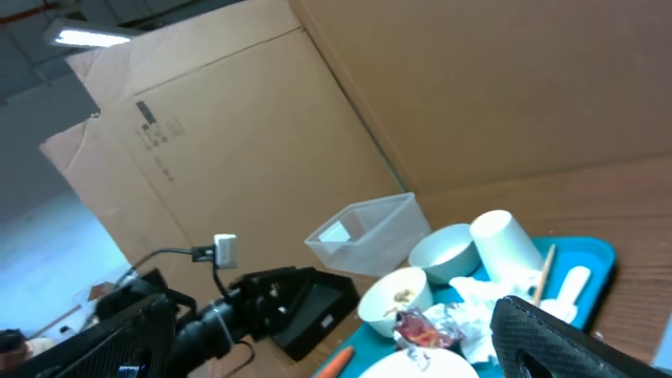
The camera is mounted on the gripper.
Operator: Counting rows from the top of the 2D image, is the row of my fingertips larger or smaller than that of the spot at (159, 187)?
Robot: The row number is larger for the fingertips.
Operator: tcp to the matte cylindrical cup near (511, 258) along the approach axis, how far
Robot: That'd be 11.3 inches.
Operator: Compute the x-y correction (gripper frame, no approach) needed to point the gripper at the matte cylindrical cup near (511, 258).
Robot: Go 8.9 inches to the right and 7.5 inches down.
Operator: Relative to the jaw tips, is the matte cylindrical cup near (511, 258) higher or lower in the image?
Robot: The matte cylindrical cup near (511, 258) is higher in the image.
